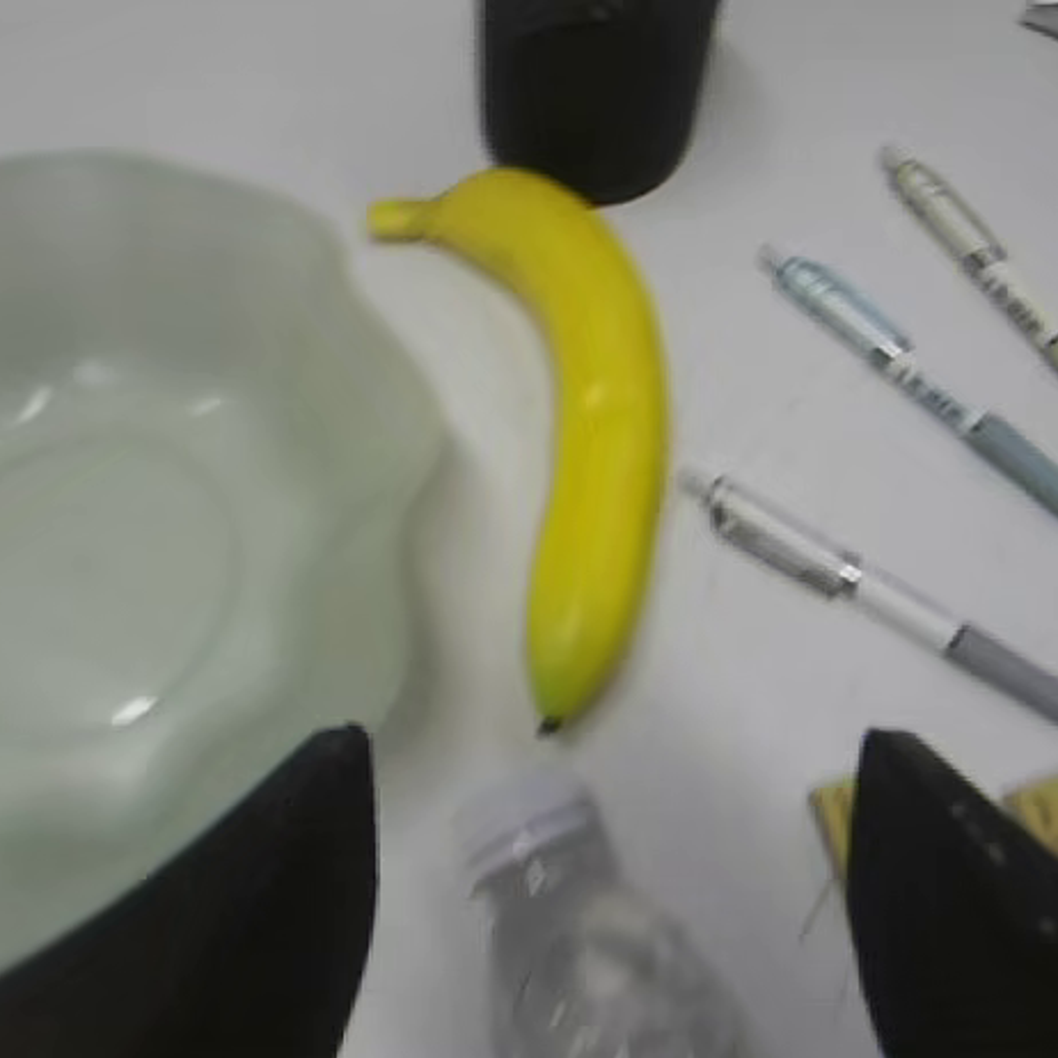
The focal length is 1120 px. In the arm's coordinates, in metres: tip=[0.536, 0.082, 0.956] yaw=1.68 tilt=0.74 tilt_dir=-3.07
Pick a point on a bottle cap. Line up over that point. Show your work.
Bottle cap: pixel (520, 825)
Going straight down, the gripper lands at: (574, 898)
Error right in the picture ≈ -0.012 m
Error up in the picture ≈ 0.016 m
Picture right, in the arm's axes = (cos(yaw), sin(yaw)) = (cos(1.68), sin(1.68)) = (-0.109, 0.994)
Picture up, in the arm's axes = (-sin(yaw), cos(yaw)) = (-0.994, -0.109)
Move = error right × picture right + error up × picture up = -0.012 × (-0.109, 0.994) + 0.016 × (-0.994, -0.109) = (-0.015, -0.014) m
New position = tip + move = (0.536, 0.082) + (-0.015, -0.014) = (0.521, 0.068) m
Distance to move = √((-0.015)² + (-0.014)²) = 0.021 m
Lined up before the move (within 0.02 m)? 0.021 ≥ 0.02, so no
